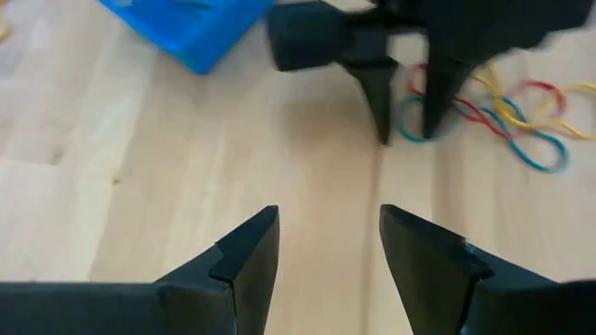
- Is the blue basket at column 206, row 33 on the left or right of the gripper as seen in the photo?
- left
- In the eye-in-hand camera, how far vertically is the blue basket at column 206, row 33 from the gripper's approach line?
- up 2.9 inches
- How far ahead along the tool axis is the blue basket at column 206, row 33 from the TCP?
- 4.9 inches
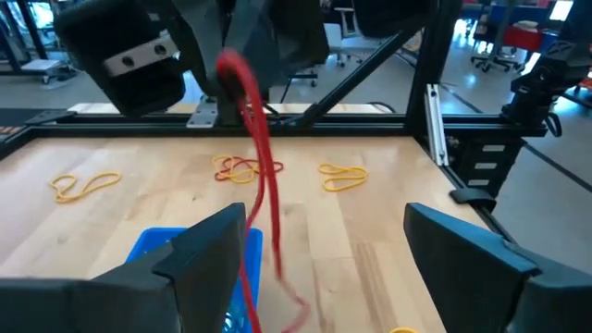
- Is the blue basket at column 154, row 236 on the left or right of the gripper as seen in the photo?
- left
- In the eye-in-hand camera, how far vertically is the blue basket at column 154, row 236 from the gripper's approach line?
- down 3.9 inches
- How far ahead along the tool axis is the blue basket at column 154, row 236 from the TCP?
- 5.6 inches
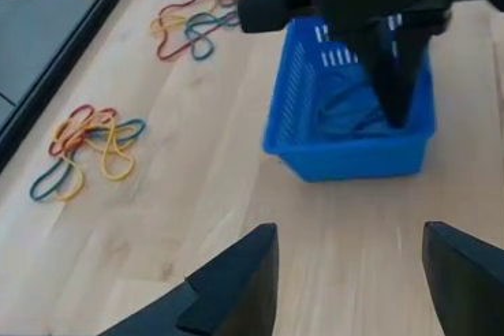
- How far ahead along the tool axis is the blue basket at column 338, row 144 from the TCP?
- 6.8 inches
